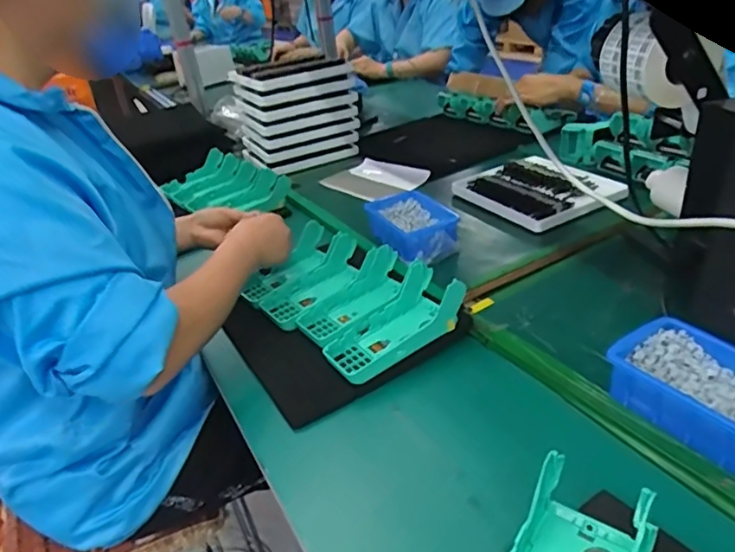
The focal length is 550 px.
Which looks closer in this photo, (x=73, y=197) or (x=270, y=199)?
(x=73, y=197)

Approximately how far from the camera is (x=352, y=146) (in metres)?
1.279

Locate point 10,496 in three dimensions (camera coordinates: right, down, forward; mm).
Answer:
(-421, 259, 653)

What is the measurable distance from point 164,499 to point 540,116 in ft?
3.600

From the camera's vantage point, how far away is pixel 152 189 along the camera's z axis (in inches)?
28.29

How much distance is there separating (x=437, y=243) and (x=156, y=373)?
1.400ft

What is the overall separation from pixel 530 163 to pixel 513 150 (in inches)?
5.15

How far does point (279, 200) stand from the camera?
1.106 metres

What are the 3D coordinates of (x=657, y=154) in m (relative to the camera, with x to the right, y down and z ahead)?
(0.492, -0.206, 0.940)

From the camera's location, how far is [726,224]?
18.88 inches

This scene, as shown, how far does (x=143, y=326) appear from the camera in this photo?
540 mm

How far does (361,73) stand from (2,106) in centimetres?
158.8

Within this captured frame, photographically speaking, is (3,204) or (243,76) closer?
(3,204)

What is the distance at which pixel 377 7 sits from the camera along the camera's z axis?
2.147 meters

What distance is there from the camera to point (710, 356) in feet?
1.725

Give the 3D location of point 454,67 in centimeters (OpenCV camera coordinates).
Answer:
(28.3, -67.9, 180.2)

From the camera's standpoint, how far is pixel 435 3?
1.899 m

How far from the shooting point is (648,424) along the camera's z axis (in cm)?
50.4

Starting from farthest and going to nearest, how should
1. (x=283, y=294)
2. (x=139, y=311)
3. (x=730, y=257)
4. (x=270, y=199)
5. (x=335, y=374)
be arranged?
(x=270, y=199) → (x=283, y=294) → (x=335, y=374) → (x=139, y=311) → (x=730, y=257)

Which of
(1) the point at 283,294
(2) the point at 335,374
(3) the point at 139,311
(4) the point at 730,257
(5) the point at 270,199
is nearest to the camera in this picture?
(4) the point at 730,257

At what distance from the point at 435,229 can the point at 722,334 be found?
1.268 ft

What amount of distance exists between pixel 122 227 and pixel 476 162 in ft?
2.434

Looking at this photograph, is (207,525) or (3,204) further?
(207,525)
